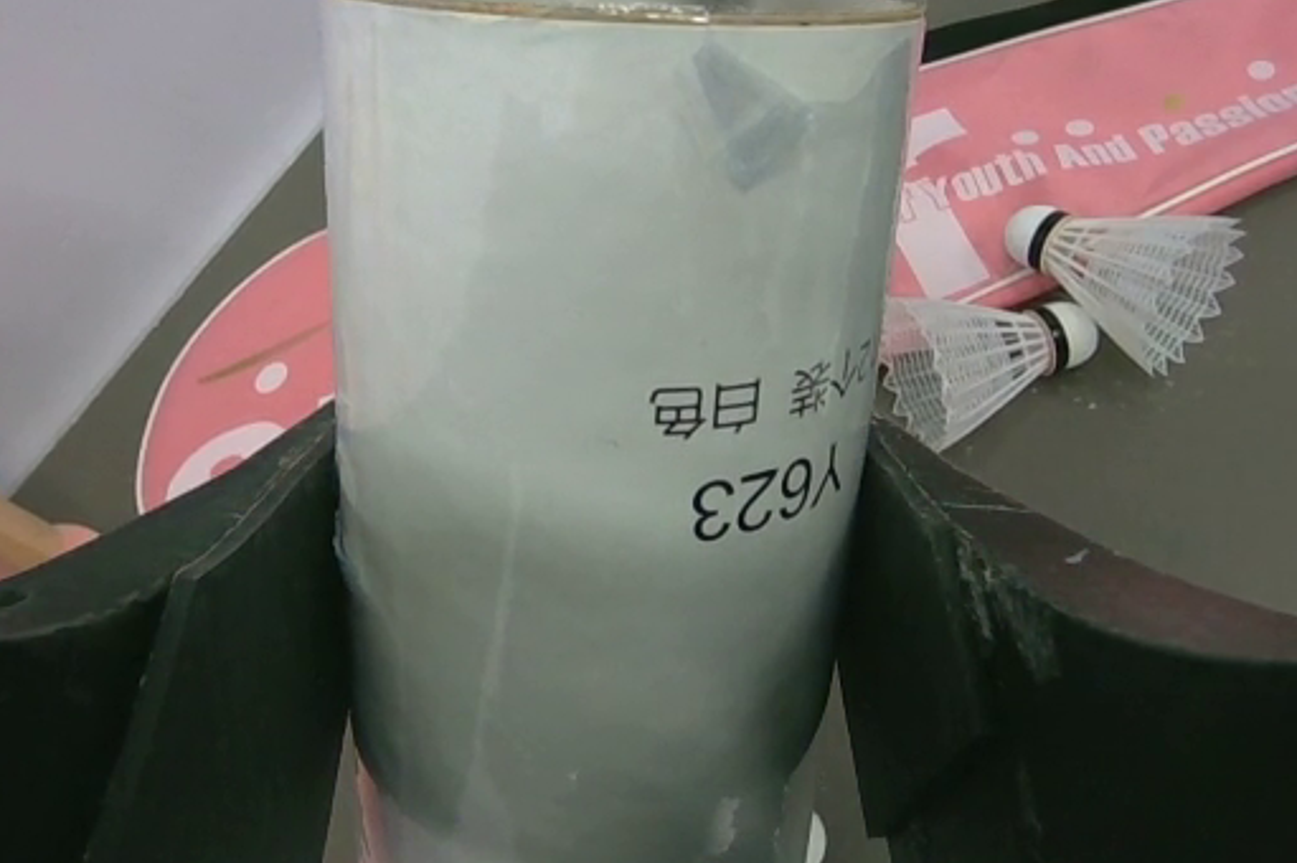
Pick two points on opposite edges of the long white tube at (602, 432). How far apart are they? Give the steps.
True size ~ 5.4 cm
Edges: (338, 432), (866, 432)
Size in the image = 866 - 338 = 528 px
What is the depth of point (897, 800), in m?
0.104
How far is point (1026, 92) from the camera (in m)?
0.471
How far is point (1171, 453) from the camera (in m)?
0.363
